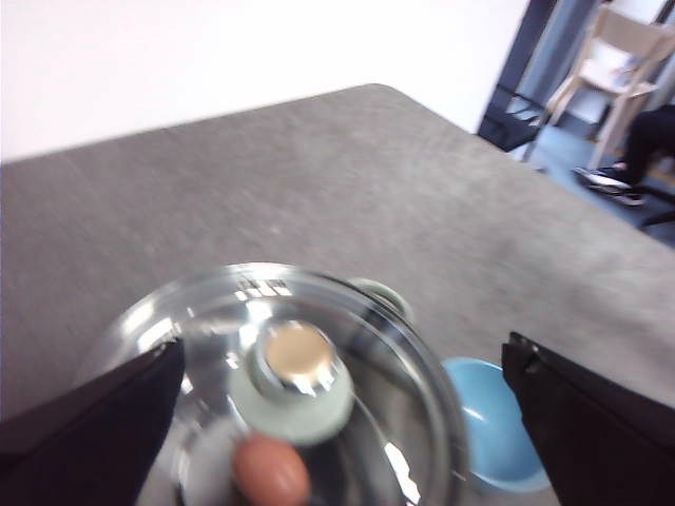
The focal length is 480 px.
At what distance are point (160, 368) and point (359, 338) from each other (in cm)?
28.2

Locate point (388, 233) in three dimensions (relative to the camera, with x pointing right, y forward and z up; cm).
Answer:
(6.1, 67.8, 2.9)

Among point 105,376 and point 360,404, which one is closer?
point 105,376

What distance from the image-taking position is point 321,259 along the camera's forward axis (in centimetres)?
60.9

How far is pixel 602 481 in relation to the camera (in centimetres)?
9.2

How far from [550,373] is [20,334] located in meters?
0.488

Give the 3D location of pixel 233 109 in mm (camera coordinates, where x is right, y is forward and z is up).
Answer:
(-196, 842, 254)

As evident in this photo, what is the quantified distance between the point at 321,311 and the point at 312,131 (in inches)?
21.10

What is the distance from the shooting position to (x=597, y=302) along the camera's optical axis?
663mm

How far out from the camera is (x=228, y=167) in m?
0.713

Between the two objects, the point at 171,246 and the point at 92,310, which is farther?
the point at 171,246

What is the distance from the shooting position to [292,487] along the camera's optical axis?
1.059ft

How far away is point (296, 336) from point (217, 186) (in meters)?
0.449

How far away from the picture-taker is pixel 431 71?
4.085 feet

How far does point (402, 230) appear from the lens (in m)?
0.691

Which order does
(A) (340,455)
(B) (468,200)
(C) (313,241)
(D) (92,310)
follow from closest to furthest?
(A) (340,455), (D) (92,310), (C) (313,241), (B) (468,200)

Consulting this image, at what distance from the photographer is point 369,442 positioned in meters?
0.382

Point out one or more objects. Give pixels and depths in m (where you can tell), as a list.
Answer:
- egg (271, 472): 0.321 m
- lid (212, 317): 0.360 m
- chair (622, 54)
